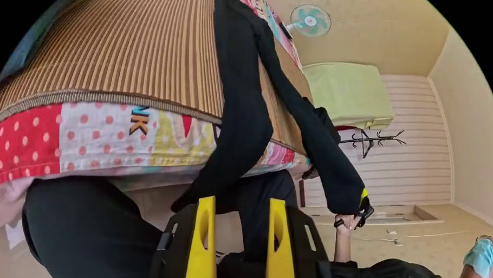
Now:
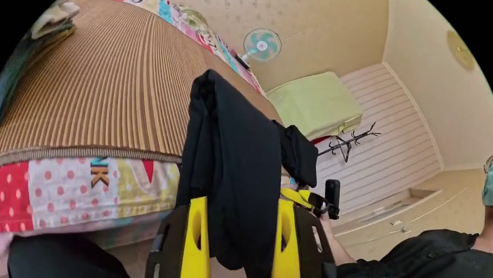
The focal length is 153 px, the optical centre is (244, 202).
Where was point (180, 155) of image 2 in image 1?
[216, 115]
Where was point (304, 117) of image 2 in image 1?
[335, 101]
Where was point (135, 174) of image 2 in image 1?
[173, 127]
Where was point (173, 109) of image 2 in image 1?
[215, 69]
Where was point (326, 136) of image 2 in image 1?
[351, 126]
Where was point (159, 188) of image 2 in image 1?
[192, 143]
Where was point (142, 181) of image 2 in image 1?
[178, 135]
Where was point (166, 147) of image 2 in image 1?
[205, 106]
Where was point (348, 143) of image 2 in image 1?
[371, 140]
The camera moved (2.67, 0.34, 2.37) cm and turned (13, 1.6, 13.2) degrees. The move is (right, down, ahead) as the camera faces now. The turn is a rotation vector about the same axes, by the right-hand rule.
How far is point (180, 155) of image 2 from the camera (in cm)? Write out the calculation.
Same point in image 1: (216, 115)
Lens distortion: too large to triangulate
Depth ~ 24.1 cm
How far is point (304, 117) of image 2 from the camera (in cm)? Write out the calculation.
Same point in image 1: (335, 101)
Lens distortion: too large to triangulate
Depth ~ 186.3 cm
